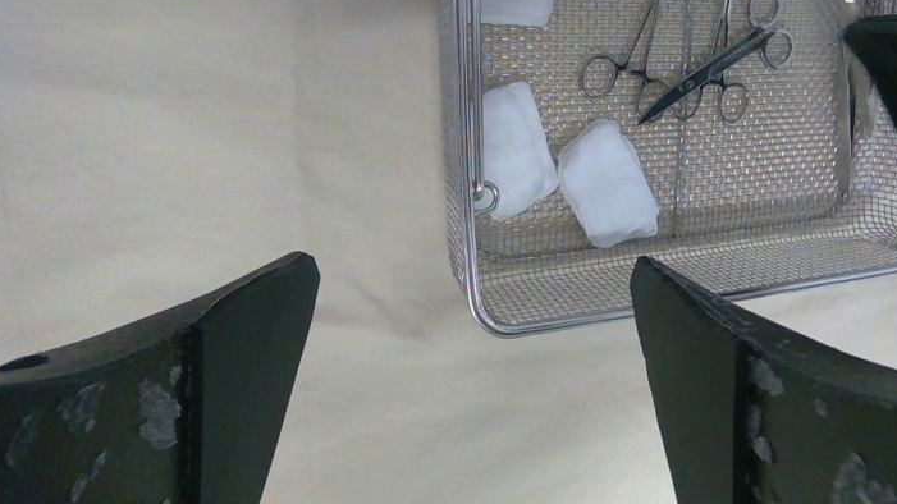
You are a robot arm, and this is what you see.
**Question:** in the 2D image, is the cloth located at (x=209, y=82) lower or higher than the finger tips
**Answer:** higher

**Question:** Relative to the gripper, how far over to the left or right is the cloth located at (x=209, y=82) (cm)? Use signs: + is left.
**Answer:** 14.0

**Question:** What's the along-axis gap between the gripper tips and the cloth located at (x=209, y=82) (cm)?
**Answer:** 14.1

